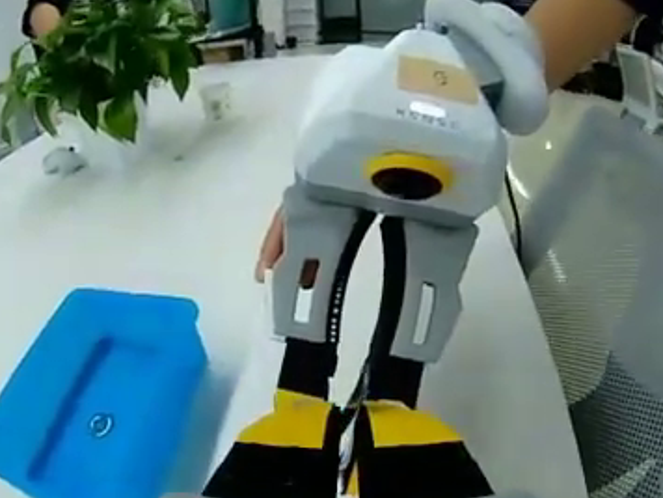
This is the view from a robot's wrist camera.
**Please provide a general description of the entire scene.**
A white and grey gripper with black and yellow tips extends over a white table, with a person's arm visible behind it. A blue tray holding a small ring-shaped metal object lies on the left side of the view. A leafy green plant stands toward the back of the table, and mesh chairs are visible on the right.

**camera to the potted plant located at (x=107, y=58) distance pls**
I'd say 422 millimeters.

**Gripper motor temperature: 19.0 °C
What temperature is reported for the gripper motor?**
19.0 °C

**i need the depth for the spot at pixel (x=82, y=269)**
Close to 377 millimeters.

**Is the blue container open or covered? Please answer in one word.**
Open

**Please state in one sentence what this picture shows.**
The picture shows a white and grey gripper with black and yellow tips above a white table, near a blue tray and a green plant.

